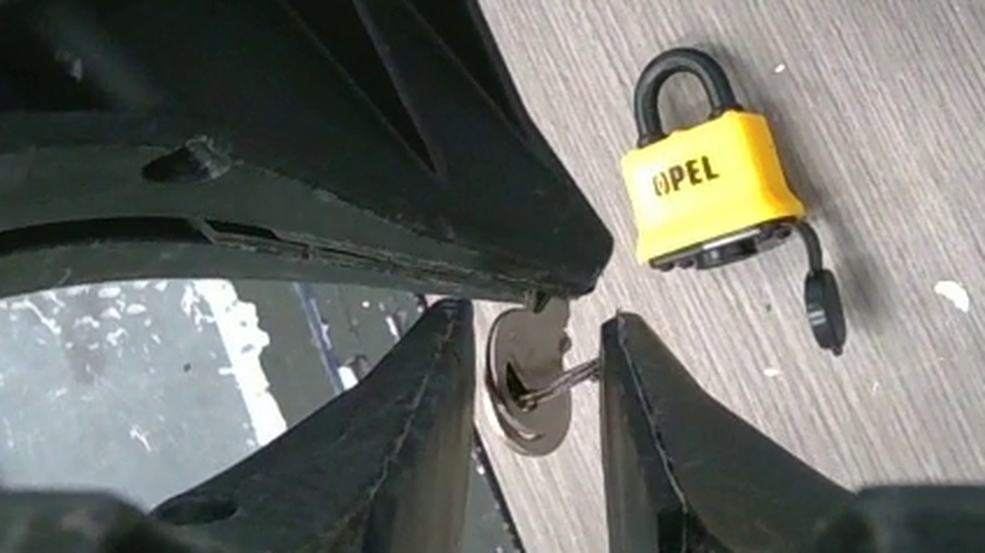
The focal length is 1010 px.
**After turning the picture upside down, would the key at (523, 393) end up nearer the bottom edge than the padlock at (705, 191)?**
no

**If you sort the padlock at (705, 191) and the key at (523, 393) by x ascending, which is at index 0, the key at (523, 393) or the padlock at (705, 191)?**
the key

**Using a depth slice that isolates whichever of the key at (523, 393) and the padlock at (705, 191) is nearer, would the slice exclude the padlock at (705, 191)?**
yes

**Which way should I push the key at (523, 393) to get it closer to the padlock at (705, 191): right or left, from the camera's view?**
right

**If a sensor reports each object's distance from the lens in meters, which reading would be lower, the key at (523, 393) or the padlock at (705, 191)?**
the key

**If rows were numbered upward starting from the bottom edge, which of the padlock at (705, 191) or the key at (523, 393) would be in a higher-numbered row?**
the padlock

